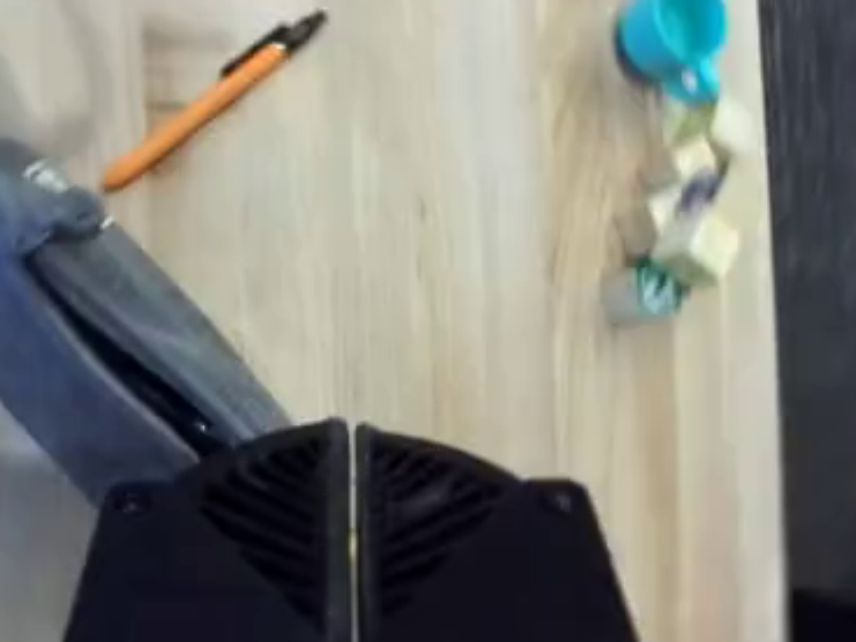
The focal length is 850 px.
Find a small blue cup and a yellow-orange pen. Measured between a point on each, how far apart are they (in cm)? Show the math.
Small blue cup: at (671, 31), depth ≈ 51.4 cm
Yellow-orange pen: at (259, 61), depth ≈ 41.6 cm
Difference in the image plane ≈ 24.6 cm
Depth difference = 51.4 - 41.6 = 9.8 cm
Total distance = √(difference in the image plane² + depth difference²) = √(24.6² + 9.8²) = 26.5 cm
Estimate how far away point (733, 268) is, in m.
0.546
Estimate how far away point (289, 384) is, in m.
0.425
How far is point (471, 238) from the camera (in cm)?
47.0
